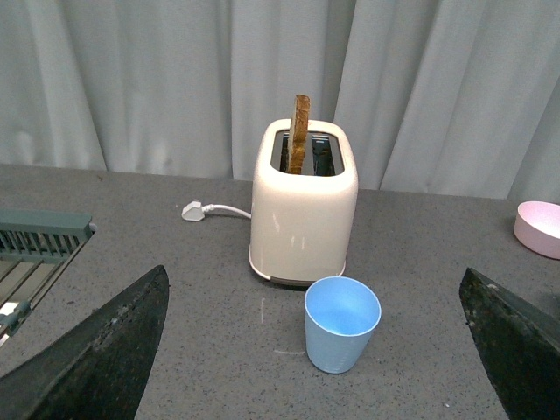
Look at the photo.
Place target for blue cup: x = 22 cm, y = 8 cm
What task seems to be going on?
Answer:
The robot seems to be doing a toaster task, such as putting in or taking out the brown slice.
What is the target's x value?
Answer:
The target's x value is 22 cm.
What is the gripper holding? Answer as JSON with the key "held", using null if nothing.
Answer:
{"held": null}
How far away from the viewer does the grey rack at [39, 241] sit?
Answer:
Approximately 59.2 cm
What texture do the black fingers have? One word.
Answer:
Ribbed
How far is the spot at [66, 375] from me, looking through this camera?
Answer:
Approximately 6.1 cm
